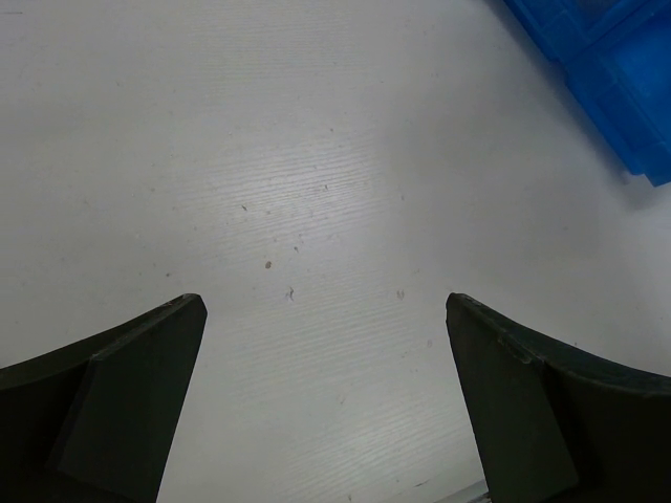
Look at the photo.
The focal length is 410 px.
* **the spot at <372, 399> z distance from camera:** 31 cm.
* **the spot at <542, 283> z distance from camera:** 37 cm.
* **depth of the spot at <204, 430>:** 27 cm.
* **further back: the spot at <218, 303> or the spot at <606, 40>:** The spot at <606, 40>.
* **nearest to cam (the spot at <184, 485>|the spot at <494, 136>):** The spot at <184, 485>.
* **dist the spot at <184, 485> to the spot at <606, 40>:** 50 cm.
